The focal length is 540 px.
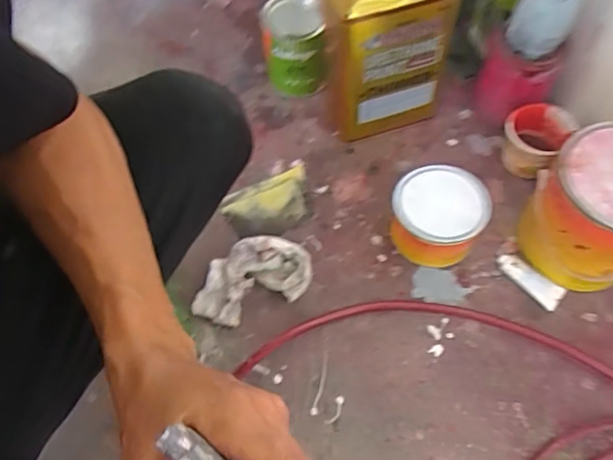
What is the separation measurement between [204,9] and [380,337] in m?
0.742

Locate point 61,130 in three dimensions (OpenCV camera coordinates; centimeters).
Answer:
(-16.1, -6.6, 35.2)

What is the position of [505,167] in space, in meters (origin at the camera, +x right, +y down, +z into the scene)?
(0.304, -0.095, 0.819)

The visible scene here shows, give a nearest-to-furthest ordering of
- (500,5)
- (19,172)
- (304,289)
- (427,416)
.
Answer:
(19,172), (427,416), (304,289), (500,5)

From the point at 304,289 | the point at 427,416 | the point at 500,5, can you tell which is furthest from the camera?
the point at 500,5

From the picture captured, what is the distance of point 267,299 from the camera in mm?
745

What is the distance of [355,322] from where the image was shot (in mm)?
720

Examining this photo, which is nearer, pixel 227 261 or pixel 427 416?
pixel 427 416

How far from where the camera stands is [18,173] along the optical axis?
1.160 ft

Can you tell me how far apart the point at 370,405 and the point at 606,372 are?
0.979 ft

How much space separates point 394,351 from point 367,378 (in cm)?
5.1

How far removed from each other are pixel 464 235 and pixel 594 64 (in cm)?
35.4

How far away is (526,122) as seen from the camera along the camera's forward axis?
32.04 inches

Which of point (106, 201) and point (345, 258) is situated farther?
point (345, 258)

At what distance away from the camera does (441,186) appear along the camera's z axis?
729 mm

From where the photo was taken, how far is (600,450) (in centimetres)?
63.0

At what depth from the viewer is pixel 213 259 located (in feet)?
2.503

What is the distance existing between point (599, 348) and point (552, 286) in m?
0.094

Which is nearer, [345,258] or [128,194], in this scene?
[128,194]

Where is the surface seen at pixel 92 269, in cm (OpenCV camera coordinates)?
(-13.3, 2.4, 33.3)

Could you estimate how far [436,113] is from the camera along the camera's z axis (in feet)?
2.875

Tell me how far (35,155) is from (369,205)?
0.530m

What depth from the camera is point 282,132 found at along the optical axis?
0.899 m
